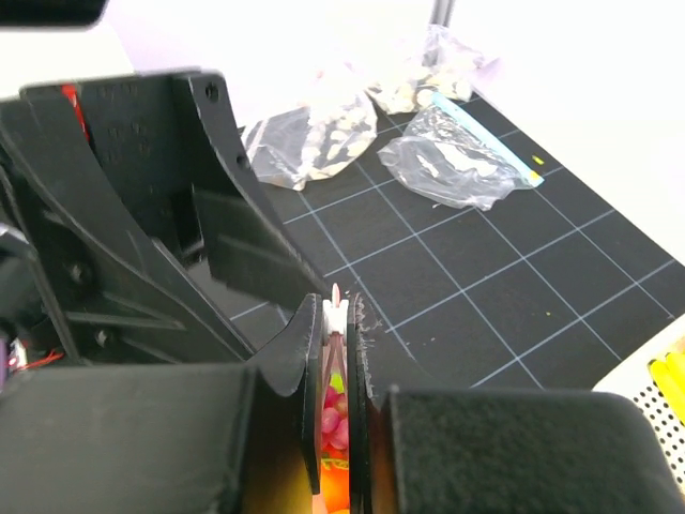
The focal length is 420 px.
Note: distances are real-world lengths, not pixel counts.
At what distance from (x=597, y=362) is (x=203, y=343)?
0.497 m

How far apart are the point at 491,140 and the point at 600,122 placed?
156 mm

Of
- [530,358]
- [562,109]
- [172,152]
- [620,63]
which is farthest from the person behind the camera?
[562,109]

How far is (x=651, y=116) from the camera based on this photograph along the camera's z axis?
0.557 metres

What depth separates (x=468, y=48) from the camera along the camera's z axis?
2.449 ft

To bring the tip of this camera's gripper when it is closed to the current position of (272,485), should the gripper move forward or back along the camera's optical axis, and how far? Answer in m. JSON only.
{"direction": "back", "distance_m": 0.092}

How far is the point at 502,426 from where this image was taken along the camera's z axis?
0.032 m

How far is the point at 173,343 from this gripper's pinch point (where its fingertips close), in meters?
0.062

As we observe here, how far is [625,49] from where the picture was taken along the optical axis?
0.553 metres

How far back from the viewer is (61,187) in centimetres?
12.8

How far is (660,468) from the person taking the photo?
30 mm

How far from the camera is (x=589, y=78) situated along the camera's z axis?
2.003 feet

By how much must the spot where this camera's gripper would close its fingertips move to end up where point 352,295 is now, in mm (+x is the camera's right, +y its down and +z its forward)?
(14, 30, 379)

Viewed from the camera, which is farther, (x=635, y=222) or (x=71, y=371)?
(x=635, y=222)

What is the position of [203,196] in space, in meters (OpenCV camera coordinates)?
(-0.064, -0.027, 0.190)

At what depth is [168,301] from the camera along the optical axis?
14.3 cm

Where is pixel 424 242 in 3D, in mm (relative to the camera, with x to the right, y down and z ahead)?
(111, -19, 579)

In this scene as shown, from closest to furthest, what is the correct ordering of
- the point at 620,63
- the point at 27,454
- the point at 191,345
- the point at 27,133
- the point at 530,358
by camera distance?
the point at 27,454 < the point at 27,133 < the point at 191,345 < the point at 530,358 < the point at 620,63

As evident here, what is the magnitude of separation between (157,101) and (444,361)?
1.355 ft

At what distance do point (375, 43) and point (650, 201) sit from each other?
20.16 inches

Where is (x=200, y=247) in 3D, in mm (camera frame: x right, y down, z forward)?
(-71, -4, 207)

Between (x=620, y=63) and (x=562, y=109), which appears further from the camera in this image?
(x=562, y=109)

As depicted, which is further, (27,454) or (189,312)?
(189,312)

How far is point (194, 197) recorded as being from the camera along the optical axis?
19.4cm

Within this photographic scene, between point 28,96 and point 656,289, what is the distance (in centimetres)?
66.9

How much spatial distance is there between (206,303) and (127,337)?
0.044 metres

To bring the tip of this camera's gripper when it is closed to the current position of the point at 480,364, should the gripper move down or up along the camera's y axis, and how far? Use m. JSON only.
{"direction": "down", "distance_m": 0.107}
